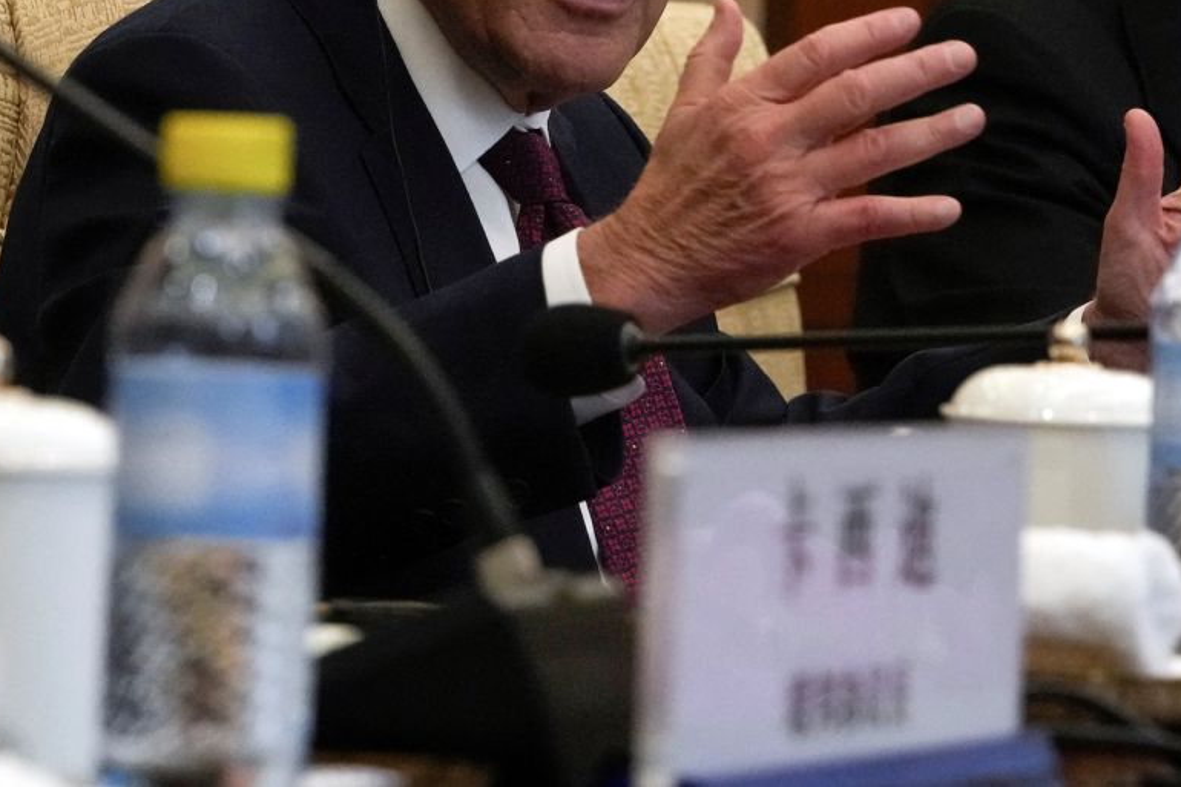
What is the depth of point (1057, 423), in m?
2.952
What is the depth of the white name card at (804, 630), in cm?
267.7
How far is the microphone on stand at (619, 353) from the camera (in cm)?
306.2
